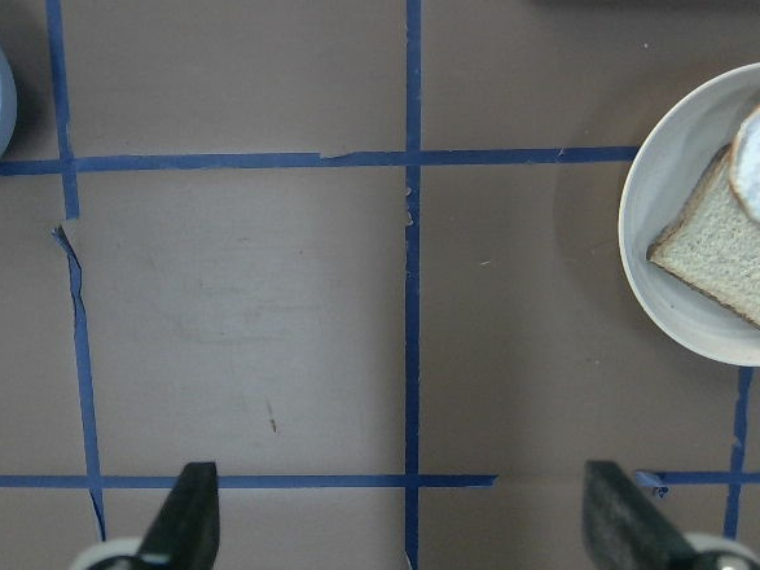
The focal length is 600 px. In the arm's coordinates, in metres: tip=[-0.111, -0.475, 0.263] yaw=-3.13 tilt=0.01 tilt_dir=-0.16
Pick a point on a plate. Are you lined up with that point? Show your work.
Plate: pixel (657, 206)
Where the gripper would land: (375, 299)
Offset right in the picture ≈ 0.194 m
Offset up in the picture ≈ 0.062 m
Picture right, in the arm's axes = (cos(yaw), sin(yaw)) = (cos(-3.13), sin(-3.13)) = (-1.000, -0.012)
Picture up, in the arm's axes = (-sin(yaw), cos(yaw)) = (0.012, -1.000)
Move = offset right · picture right + offset up · picture up = 0.194 · (-1.000, -0.012) + 0.062 · (0.012, -1.000) = (-0.193, -0.064) m
New position = tip + move = (-0.111, -0.475) + (-0.193, -0.064) = (-0.304, -0.539) m
Length of the move = √((-0.193)² + (-0.064)²) = 0.203 m
Lined up (within 0.02 m)? 0.203 ≥ 0.02, so no
